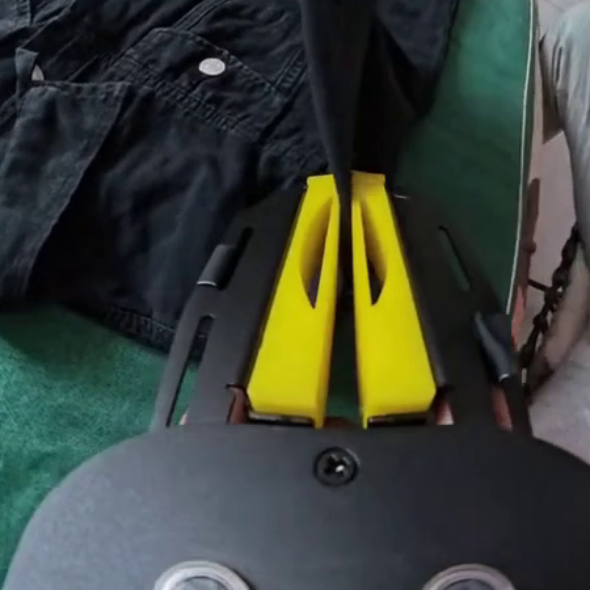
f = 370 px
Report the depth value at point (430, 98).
About 0.270 meters.
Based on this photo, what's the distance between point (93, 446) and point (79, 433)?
About 0.010 meters.
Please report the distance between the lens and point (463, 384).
About 0.068 meters.
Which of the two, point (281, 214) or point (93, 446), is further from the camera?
Point (93, 446).
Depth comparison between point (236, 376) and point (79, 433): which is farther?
Point (79, 433).
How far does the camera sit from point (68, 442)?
About 0.185 meters.
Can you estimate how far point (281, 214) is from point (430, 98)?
About 0.251 meters.
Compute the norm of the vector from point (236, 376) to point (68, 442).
About 0.174 meters.
